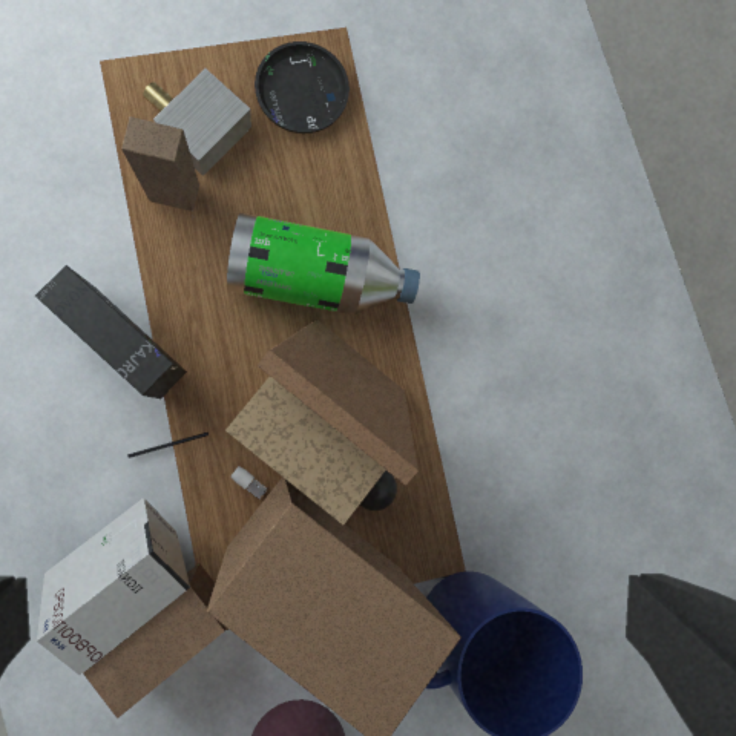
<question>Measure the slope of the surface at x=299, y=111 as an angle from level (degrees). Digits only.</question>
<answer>0</answer>
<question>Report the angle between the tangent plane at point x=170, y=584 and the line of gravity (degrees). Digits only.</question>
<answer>64</answer>
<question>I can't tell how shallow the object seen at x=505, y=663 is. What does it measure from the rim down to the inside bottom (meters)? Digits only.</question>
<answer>0.110</answer>
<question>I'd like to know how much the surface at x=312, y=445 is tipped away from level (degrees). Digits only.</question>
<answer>0</answer>
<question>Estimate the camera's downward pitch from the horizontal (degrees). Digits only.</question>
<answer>79</answer>
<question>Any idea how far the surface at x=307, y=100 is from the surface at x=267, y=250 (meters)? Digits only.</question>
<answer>0.182</answer>
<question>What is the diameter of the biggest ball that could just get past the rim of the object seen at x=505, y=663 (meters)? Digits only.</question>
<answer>0.090</answer>
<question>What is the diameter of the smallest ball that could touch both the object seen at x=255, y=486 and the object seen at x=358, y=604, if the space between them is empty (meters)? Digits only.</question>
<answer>0.004</answer>
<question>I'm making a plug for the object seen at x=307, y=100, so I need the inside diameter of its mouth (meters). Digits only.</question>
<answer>0.082</answer>
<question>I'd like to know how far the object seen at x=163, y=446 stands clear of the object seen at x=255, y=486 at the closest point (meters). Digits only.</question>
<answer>0.039</answer>
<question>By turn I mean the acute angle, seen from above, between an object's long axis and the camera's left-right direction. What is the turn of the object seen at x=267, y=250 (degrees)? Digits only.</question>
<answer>9</answer>
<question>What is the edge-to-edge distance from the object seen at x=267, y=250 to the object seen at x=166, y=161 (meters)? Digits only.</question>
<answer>0.048</answer>
